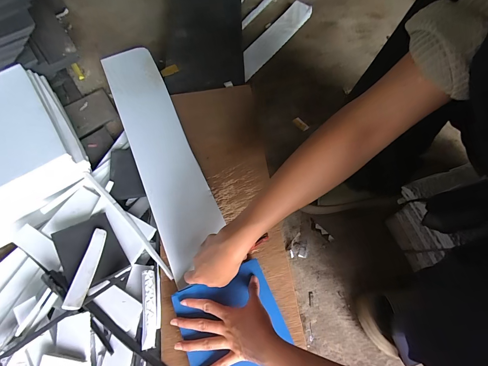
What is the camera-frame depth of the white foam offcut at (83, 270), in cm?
43.2
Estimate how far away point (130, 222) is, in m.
0.49
